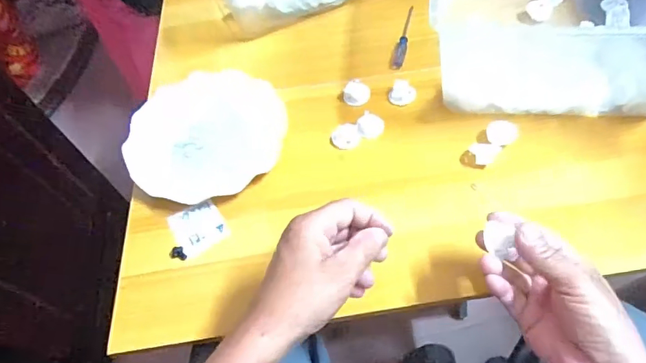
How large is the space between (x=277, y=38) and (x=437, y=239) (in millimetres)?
365

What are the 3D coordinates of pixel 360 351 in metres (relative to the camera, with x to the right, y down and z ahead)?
(0.075, 0.329, 0.888)

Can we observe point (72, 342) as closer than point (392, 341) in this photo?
Yes

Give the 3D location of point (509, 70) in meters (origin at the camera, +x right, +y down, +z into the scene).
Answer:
(0.229, -0.136, 0.544)

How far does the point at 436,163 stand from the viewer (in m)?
0.514

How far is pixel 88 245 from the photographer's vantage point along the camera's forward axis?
0.842 metres

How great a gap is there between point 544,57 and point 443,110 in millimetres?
146

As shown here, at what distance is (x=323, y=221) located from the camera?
35.7 centimetres

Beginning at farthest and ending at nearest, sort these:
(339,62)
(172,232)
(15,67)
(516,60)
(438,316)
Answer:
(15,67)
(438,316)
(339,62)
(516,60)
(172,232)

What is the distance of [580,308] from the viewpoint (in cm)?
31.0

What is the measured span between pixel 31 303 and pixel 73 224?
0.460ft

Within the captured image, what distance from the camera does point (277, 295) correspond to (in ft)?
1.071

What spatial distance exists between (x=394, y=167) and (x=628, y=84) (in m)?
0.274

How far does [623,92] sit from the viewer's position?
1.584 feet

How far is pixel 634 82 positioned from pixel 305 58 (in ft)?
1.304

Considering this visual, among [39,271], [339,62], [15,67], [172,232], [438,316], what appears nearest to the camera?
[172,232]

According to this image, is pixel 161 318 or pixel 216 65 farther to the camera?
pixel 216 65

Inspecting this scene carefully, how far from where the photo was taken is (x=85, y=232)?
837mm

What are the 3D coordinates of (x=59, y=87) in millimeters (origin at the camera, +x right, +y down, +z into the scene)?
(-736, -265, 1333)

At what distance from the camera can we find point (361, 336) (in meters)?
0.896

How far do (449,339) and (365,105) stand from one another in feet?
1.743

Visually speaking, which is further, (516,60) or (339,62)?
(339,62)

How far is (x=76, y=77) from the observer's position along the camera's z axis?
137.8 centimetres
